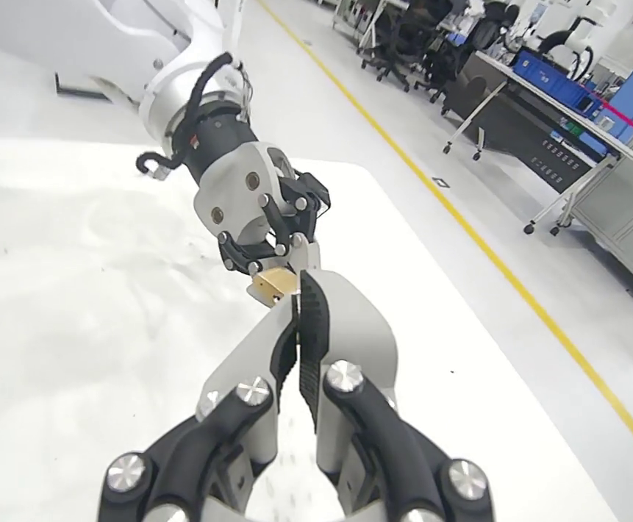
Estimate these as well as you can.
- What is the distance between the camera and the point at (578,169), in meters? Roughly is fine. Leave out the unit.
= 2.5
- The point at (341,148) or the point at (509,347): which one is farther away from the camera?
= point at (341,148)
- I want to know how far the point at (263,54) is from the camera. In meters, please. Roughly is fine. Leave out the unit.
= 3.6
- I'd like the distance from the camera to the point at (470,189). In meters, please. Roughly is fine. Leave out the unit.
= 2.8
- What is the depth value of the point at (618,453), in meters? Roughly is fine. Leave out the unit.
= 1.4
